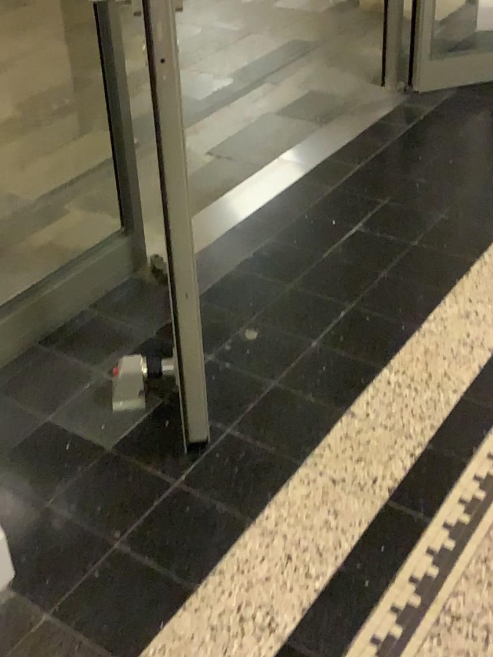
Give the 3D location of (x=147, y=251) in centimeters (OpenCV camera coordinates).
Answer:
(-30, -23, 276)

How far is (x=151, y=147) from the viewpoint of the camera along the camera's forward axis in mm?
1712

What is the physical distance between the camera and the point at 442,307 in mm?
2597

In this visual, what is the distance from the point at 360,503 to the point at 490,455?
33 centimetres

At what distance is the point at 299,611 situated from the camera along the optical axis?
5.94 feet

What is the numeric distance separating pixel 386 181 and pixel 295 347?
101 cm

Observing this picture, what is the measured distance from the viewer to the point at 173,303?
221 cm

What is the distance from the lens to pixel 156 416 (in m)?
2.27

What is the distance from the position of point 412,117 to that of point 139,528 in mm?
2321

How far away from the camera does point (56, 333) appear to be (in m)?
2.58

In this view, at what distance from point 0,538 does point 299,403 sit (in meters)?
0.78

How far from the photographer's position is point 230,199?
3.18 meters

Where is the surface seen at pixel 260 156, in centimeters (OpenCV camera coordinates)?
(5, -66, 348)

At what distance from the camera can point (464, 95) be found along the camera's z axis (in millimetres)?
3859

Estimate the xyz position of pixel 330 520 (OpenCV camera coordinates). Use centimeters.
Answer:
(17, 40, 199)

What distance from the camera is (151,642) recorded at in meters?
1.77
